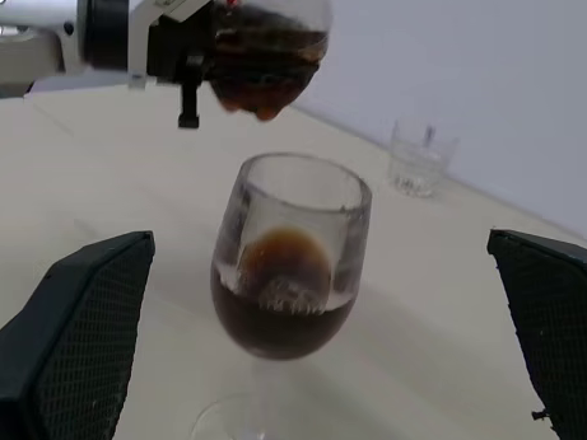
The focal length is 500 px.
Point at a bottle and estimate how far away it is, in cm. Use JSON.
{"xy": [273, 10], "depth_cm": 26.2}
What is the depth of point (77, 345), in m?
0.067
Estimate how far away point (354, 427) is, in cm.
31.7
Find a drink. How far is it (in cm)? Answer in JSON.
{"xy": [279, 309], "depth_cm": 21.0}
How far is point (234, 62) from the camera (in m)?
0.284
